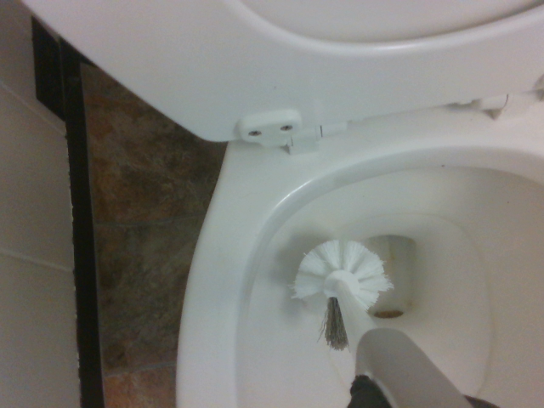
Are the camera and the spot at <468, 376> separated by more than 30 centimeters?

Yes

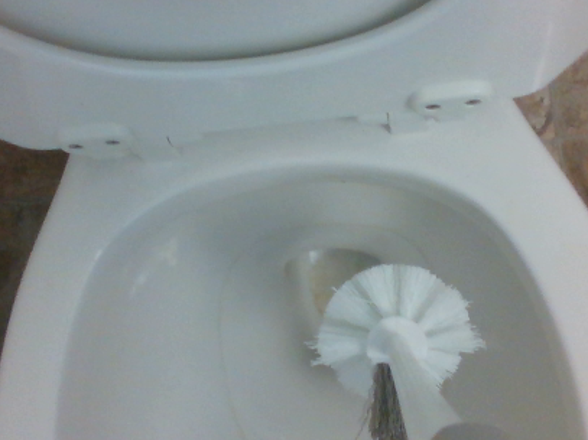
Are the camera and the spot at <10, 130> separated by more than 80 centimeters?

No

